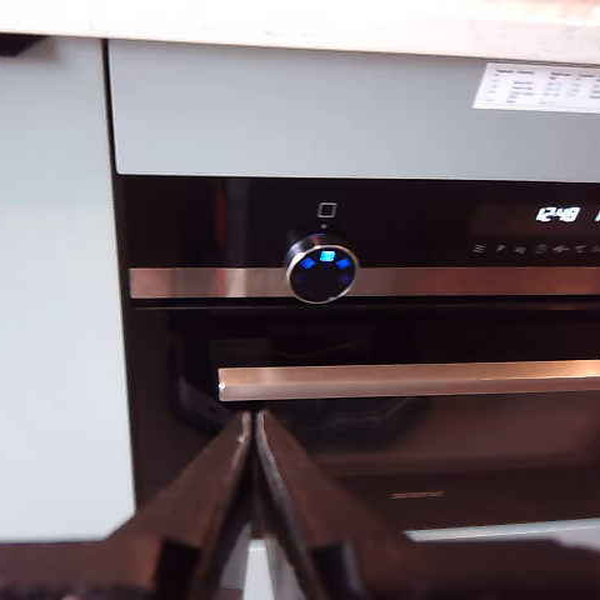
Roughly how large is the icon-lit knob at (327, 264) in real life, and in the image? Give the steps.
Physical span ≈ 4.4 cm
Endpoints: (288, 284), (352, 252)
Span in pixels = √((352 − 288)² + (284 − 252)²) = 72 px
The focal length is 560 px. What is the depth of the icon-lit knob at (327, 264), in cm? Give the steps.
Depth = focal length × physical span ÷ span in pixels = 560 × 4.4 ÷ 72 = 34.2 cm
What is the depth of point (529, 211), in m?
0.35
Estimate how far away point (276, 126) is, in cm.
29.6
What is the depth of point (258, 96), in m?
0.28
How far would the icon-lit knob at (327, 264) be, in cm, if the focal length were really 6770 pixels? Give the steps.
Depth = focal length × physical span ÷ span in pixels = 6770 × 4.4 ÷ 72 = 413.7 cm
